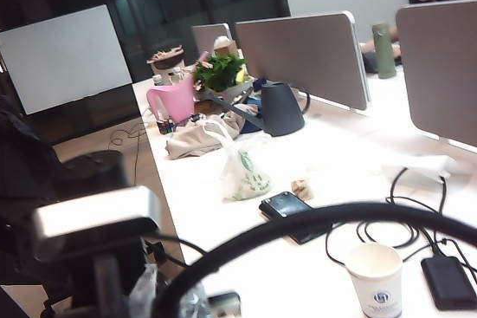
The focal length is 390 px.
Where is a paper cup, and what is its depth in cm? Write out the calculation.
Location: (377, 280)
Edges: (355, 290), (401, 272)
Size in pixels = sqrt((401 - 355)^2 + (290 - 272)^2) = 49 px
True size ≈ 6.8 cm
Distance = focal length * true size / size in pixels = 390 * 6.8 / 49 = 54.1 cm
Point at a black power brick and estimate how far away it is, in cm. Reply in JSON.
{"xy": [448, 282], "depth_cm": 56.1}
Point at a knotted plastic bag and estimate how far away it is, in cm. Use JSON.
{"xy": [241, 171], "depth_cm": 100.7}
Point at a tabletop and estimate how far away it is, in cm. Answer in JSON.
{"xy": [303, 283], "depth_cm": 67.0}
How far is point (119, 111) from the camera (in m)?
4.942
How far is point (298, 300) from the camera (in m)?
0.639
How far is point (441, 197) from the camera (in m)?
0.775
